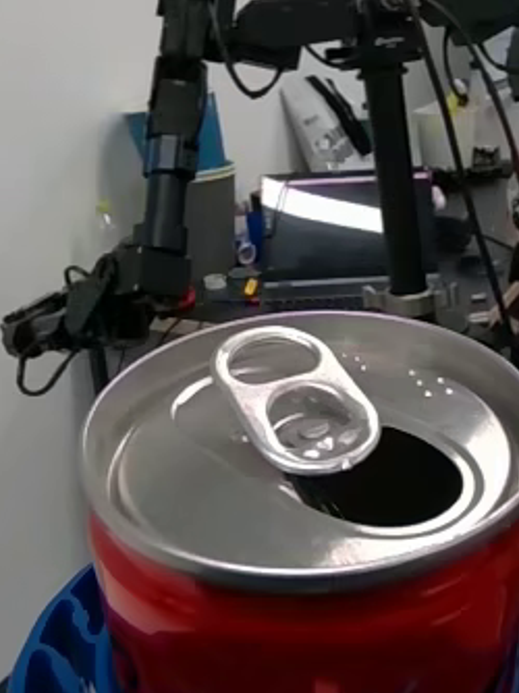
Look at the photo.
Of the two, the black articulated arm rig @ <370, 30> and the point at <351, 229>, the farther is the point at <351, 229>.
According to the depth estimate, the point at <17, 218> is 1.53m from the camera.
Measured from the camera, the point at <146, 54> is 1.77m away.
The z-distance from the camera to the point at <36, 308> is 0.75m.
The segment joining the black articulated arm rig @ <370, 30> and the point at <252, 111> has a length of 1.61m.
